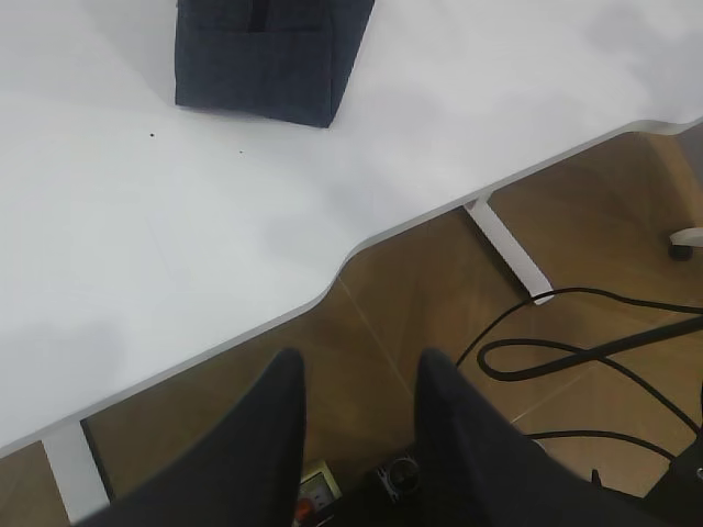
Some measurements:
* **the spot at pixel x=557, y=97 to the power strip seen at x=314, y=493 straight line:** 67.5 cm
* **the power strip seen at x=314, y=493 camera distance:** 84.9 cm
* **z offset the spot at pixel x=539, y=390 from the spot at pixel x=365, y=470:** 14.8 cm
